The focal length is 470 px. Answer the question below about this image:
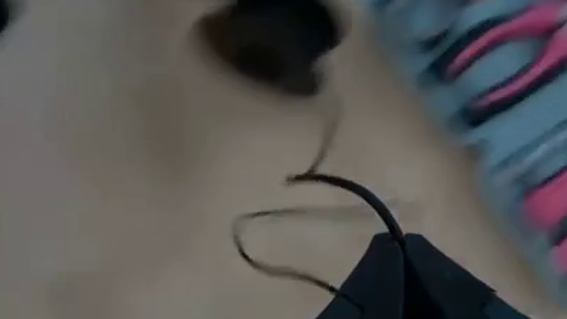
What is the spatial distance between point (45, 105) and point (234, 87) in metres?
0.115

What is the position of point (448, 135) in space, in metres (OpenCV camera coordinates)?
(0.108, -0.016, 0.293)

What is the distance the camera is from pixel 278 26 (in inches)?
8.55

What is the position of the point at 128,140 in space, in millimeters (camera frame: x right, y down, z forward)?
(-94, -11, 304)

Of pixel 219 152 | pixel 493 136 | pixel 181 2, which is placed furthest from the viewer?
pixel 181 2

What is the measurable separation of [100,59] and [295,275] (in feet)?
0.602

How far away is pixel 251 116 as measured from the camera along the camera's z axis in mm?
303

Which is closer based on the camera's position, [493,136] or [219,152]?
[493,136]

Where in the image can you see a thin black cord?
(348, 185)

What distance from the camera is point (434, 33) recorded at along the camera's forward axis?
288mm

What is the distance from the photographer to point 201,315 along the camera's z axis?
0.279 meters

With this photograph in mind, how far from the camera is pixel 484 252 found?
0.276m

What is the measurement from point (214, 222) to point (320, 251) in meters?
0.066

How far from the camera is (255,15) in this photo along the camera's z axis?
0.220m

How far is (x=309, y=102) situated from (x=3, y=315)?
0.707ft

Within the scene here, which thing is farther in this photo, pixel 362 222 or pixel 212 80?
pixel 212 80

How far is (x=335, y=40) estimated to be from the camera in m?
0.234

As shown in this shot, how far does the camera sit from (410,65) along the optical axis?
0.281 m
